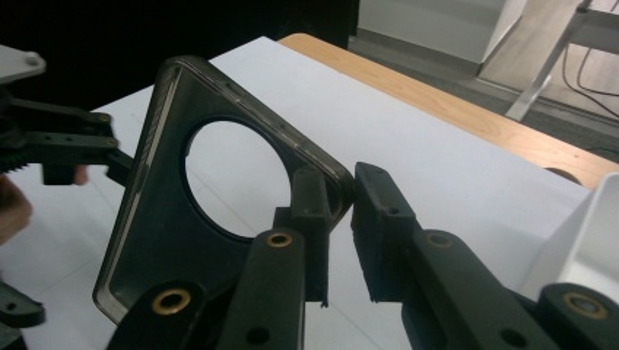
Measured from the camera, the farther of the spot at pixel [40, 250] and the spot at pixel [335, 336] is the spot at pixel [40, 250].
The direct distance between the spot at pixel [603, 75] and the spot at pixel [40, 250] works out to 234 centimetres.
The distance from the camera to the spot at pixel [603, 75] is 166 centimetres.
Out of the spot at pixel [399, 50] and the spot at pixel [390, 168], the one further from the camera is the spot at pixel [399, 50].
